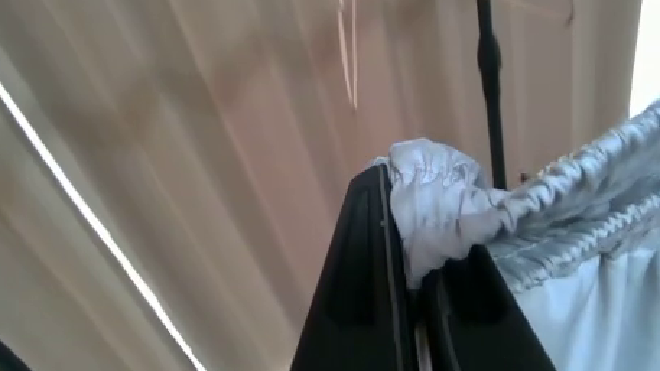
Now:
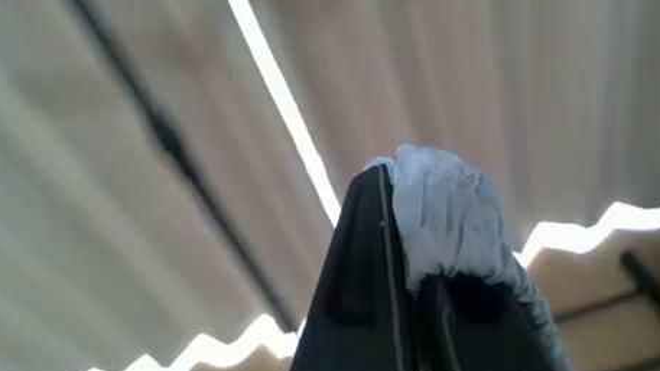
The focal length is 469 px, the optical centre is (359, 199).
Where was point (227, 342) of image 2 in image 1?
out of view
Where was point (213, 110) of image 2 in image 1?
[17, 246]
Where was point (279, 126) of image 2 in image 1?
[99, 251]
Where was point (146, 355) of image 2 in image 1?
out of view
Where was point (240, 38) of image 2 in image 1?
[40, 169]
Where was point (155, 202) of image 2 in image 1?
out of view
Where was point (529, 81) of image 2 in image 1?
[345, 172]
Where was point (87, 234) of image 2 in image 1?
out of view
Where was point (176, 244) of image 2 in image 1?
out of view
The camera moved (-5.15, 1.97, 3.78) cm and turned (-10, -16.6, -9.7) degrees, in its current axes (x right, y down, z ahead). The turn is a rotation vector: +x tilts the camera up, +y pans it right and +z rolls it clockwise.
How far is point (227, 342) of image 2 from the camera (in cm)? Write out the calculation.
In image 1: out of view, so can't triangulate
Depth: about 123.8 cm
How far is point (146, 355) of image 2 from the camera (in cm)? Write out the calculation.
In image 1: out of view, so can't triangulate
Depth: about 121.5 cm
